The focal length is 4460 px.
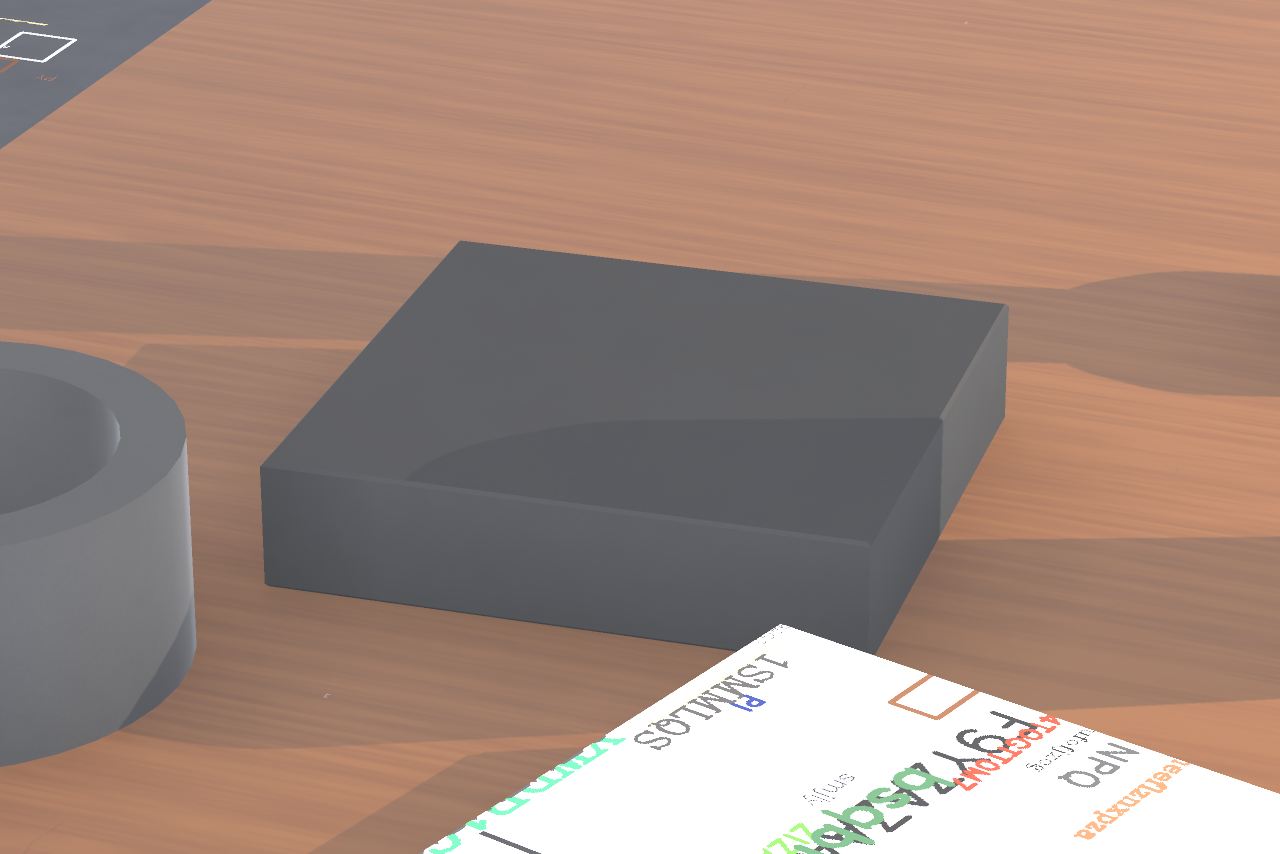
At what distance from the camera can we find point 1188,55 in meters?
1.25

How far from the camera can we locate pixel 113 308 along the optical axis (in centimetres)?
108.7

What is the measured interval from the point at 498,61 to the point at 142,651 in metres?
0.38

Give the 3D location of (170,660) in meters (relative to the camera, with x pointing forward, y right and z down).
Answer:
(0.905, -0.095, 0.047)

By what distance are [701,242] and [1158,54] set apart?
0.616 ft

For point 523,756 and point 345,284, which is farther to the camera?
point 345,284

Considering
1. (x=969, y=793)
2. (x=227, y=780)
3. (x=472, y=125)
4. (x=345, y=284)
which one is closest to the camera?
(x=969, y=793)

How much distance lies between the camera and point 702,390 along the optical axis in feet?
3.19

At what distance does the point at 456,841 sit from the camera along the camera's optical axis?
2.635 ft

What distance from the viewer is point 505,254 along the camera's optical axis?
1041mm

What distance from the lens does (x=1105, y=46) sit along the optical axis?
1.25 meters

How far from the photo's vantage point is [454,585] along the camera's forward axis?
0.94 metres

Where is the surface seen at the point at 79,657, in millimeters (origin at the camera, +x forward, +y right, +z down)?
(880, -111, 45)

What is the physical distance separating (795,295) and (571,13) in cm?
28.0

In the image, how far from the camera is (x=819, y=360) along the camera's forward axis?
38.82 inches

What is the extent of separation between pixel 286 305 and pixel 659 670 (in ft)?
0.69

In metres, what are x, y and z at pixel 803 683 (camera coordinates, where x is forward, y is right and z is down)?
(0.857, 0.031, 0.049)

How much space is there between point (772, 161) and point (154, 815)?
1.202 feet

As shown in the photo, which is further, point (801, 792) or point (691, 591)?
point (691, 591)

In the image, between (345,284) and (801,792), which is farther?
(345,284)

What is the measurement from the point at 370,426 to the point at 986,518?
0.14 meters

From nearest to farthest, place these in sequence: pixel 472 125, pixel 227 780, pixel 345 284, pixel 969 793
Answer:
pixel 969 793
pixel 227 780
pixel 345 284
pixel 472 125

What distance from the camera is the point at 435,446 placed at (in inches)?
37.24
